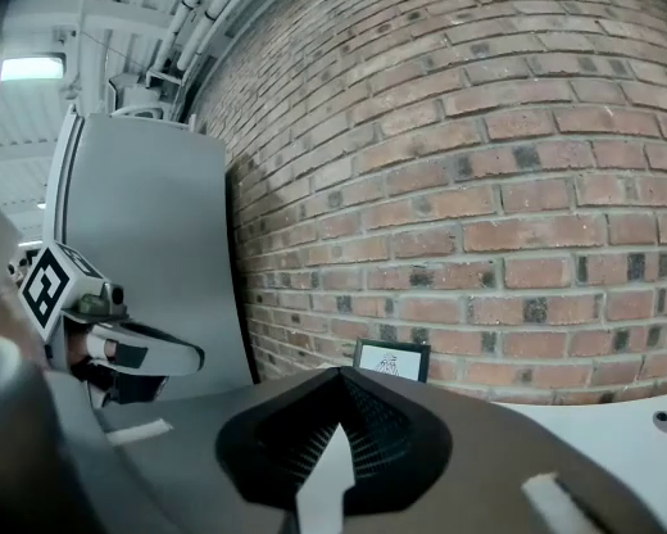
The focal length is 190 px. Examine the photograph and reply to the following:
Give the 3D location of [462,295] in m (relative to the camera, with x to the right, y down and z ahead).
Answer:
(0.211, 0.046, 0.278)

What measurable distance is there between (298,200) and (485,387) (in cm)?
58.1

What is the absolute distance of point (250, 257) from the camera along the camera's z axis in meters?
0.667

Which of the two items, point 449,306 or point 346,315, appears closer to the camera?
point 449,306

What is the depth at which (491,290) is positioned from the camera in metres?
0.249

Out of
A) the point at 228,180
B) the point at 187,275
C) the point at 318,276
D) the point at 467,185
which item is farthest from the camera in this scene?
the point at 228,180

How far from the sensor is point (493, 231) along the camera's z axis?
0.241m

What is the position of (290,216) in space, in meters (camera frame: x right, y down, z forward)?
(-0.117, -0.137, 0.513)

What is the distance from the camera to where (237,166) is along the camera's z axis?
686 millimetres

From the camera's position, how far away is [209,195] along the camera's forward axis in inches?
22.65

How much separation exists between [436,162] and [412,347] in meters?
0.333

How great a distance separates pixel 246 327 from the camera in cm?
75.6

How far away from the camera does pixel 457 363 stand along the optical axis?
11.27 inches

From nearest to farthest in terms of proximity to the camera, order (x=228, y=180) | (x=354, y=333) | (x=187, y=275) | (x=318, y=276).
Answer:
1. (x=354, y=333)
2. (x=318, y=276)
3. (x=187, y=275)
4. (x=228, y=180)

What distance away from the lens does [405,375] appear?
313mm

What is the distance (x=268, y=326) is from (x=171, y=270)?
35.9cm

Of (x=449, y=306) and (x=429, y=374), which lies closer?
(x=449, y=306)

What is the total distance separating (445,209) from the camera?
11.14 inches

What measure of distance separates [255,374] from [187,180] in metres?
0.801

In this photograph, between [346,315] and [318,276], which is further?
[318,276]

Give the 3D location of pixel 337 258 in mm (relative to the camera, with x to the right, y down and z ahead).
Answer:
(10, -19, 430)

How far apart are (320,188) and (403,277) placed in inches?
10.99

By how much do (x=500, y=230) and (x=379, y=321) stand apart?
27.6 cm
